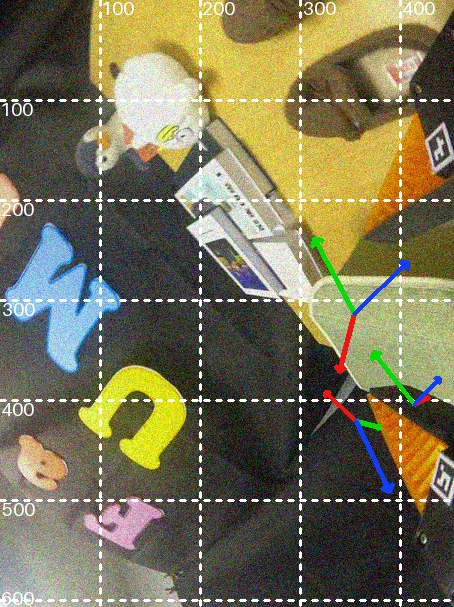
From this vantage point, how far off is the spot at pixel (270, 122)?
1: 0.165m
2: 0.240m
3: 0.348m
3

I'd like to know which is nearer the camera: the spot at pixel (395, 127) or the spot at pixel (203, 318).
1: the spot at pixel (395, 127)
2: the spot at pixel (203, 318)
1

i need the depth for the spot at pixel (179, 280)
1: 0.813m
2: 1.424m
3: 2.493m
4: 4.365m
1

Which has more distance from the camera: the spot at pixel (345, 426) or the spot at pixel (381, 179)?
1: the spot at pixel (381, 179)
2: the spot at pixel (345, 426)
2

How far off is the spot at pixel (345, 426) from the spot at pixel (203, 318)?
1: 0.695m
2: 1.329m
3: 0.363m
1

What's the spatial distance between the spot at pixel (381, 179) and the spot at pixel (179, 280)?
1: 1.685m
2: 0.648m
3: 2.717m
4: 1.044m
2

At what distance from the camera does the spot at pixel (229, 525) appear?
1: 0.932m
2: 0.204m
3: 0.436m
1

